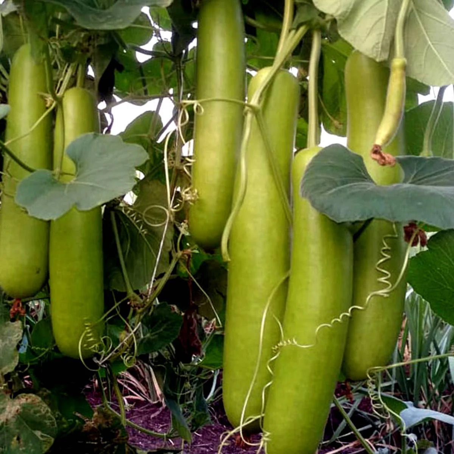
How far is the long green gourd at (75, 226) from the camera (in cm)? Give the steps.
Opposite edges: (76, 86), (75, 357)
Actual size: about 23.7 cm
Size in the image = sqrt((76 - 75)^2 + (357 - 86)^2) = 271 px
Focal length: about 580 px
Distance from the camera = focal length * actual size / size in the image = 580 * 23.7 / 271 = 50.7 cm
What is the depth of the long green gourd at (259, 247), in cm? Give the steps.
Opposite edges: (275, 76), (254, 417)
Actual size: about 26.0 cm
Size in the image = sqrt((275 - 254)^2 + (417 - 76)^2) = 342 px
Distance from the camera = focal length * actual size / size in the image = 580 * 26.0 / 342 = 44.1 cm
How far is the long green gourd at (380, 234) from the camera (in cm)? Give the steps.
Opposite edges: (367, 56), (365, 377)
Actual size: about 24.1 cm
Size in the image = sqrt((367 - 365)^2 + (377 - 56)^2) = 321 px
Distance from the camera = focal length * actual size / size in the image = 580 * 24.1 / 321 = 43.5 cm
